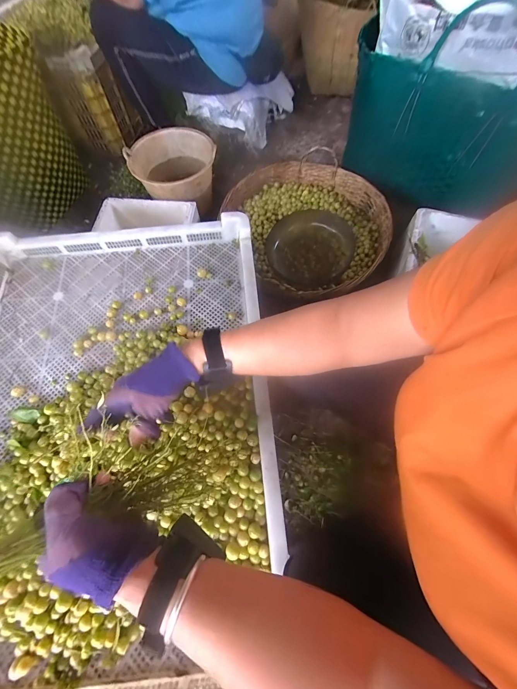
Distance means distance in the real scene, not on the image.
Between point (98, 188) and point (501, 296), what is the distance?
158.1 cm

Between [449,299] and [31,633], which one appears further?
[31,633]

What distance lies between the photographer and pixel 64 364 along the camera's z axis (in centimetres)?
54.9

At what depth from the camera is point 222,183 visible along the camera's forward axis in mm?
1262

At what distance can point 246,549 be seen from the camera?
40.4cm

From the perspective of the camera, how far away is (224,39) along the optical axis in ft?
3.506

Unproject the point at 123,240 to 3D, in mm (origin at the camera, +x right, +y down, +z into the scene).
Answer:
(-315, -243, 637)

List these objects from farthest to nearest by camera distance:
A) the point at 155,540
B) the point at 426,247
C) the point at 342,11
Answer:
the point at 342,11 > the point at 426,247 > the point at 155,540

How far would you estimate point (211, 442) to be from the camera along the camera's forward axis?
451 mm

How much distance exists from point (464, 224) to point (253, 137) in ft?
3.239

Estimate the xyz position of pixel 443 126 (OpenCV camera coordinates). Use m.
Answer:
(0.510, -0.601, 0.754)

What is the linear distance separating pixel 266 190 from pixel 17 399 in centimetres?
94.0

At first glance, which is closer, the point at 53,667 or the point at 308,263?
the point at 53,667

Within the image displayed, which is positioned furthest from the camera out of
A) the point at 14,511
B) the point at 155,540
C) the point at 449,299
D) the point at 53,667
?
the point at 14,511

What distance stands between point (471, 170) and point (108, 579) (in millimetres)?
1196

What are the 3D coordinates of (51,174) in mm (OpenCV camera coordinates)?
(-787, -647, 1039)

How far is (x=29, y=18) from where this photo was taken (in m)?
1.154

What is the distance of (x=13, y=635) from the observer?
374mm

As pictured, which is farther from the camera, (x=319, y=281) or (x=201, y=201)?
(x=201, y=201)

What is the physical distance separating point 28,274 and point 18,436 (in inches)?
14.82

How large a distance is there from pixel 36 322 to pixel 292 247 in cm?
67.5

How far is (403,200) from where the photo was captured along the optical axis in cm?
104.8

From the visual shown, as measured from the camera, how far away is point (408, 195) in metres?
1.007
